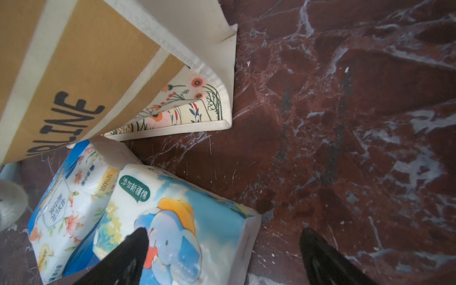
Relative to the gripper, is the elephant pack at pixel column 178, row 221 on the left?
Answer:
yes
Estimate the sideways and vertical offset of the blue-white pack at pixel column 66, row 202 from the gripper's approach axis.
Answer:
0.166 m left / 0.040 m down
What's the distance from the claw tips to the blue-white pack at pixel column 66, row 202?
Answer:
0.182 m
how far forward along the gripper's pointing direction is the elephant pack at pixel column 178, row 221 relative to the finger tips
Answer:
0.022 m
